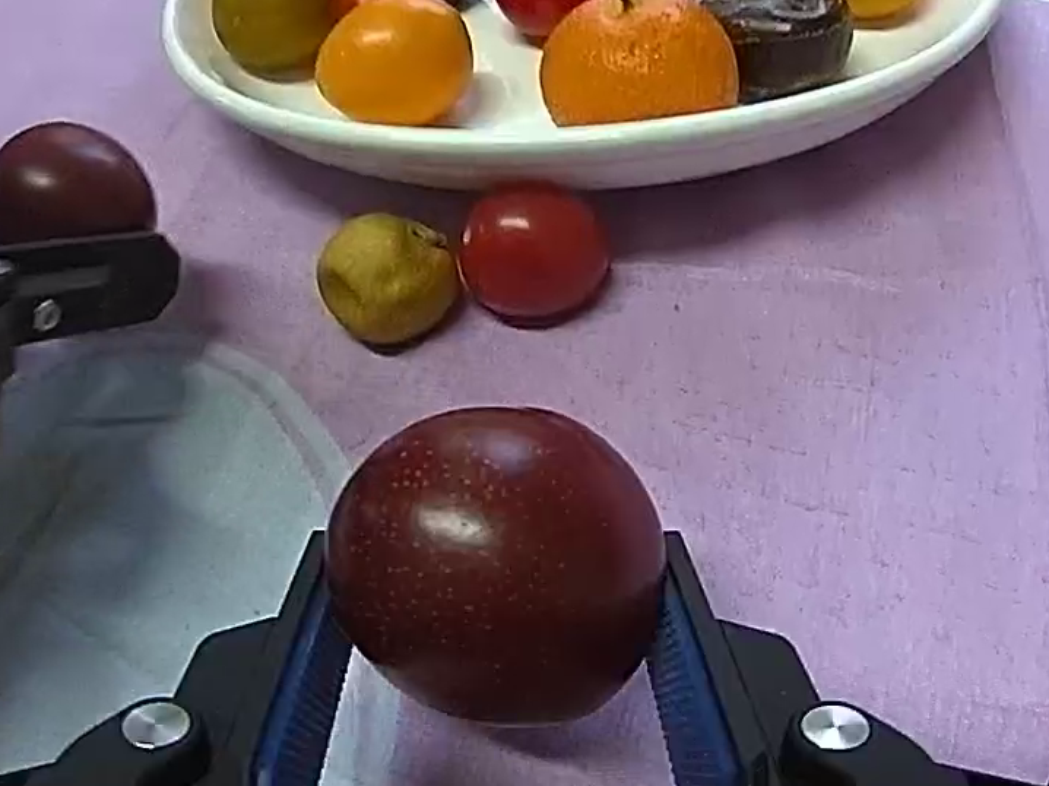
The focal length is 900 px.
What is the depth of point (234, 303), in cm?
20.7
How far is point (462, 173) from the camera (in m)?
0.186
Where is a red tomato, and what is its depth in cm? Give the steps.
Location: (531, 240)
Edges: (459, 253), (608, 253)
Apparent size = 608 - 459 = 149 px
Physical size ≈ 3.0 cm
Distance = focal length × physical size / apparent size = 900 × 3.0 / 149 = 18.1 cm
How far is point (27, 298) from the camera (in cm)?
13.7
